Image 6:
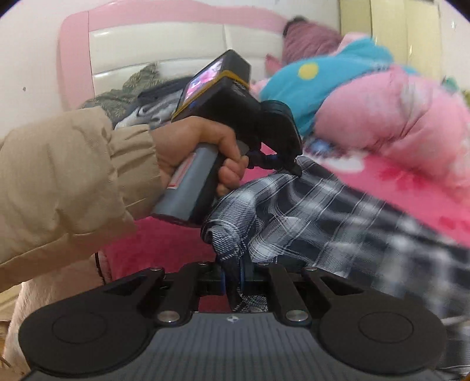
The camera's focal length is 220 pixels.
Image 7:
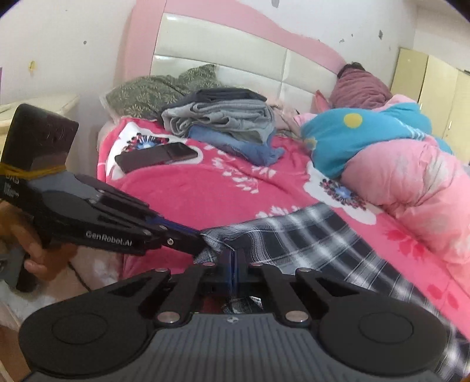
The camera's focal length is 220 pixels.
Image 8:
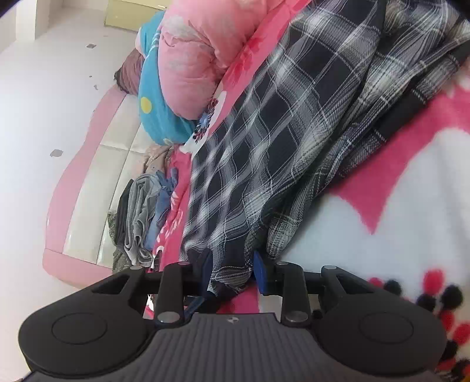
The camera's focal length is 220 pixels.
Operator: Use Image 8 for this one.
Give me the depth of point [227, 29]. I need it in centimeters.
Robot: About 36.4 cm
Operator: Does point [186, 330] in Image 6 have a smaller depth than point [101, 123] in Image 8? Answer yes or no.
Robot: Yes
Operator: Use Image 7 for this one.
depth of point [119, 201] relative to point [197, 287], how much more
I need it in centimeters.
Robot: About 11.4 cm
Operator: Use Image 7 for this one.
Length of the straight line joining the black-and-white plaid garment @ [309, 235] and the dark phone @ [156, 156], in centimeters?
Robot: About 31.2 cm
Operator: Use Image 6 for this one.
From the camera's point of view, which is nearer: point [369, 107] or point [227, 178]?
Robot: Point [227, 178]
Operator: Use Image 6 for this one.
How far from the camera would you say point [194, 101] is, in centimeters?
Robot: About 18.5 cm
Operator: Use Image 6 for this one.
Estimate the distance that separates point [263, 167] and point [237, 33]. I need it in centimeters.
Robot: About 104.3 cm
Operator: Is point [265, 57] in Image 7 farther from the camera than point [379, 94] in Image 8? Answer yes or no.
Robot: Yes
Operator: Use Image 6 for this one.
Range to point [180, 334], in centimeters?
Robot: About 4.8 cm
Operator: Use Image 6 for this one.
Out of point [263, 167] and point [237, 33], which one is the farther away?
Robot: Point [237, 33]
